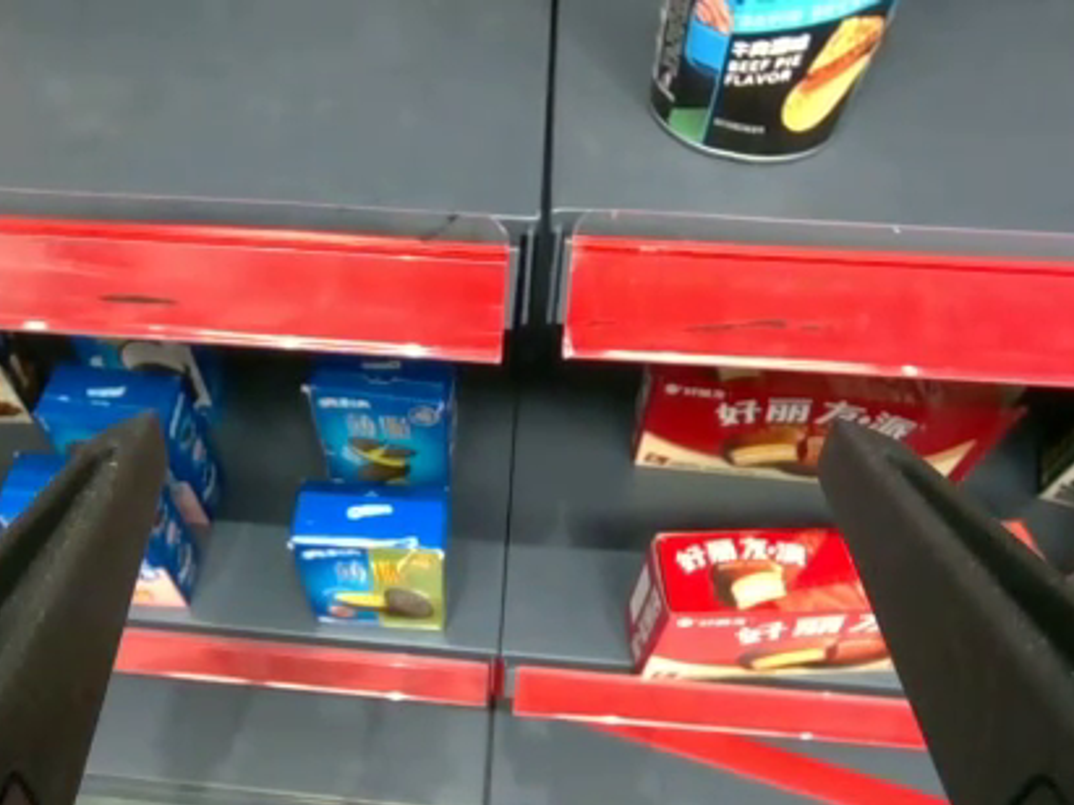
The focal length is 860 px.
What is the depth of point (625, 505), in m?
0.72
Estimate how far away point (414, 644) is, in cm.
65.7
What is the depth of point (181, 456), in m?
0.66
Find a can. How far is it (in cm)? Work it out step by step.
Location: (764, 61)
Edge pixels: (654, 81), (858, 81)
Span in the image = 858 - 654 = 204 px
True span ≈ 6.3 cm
Depth = focal length · true span / span in the image = 860 · 6.3 / 204 = 26.6 cm
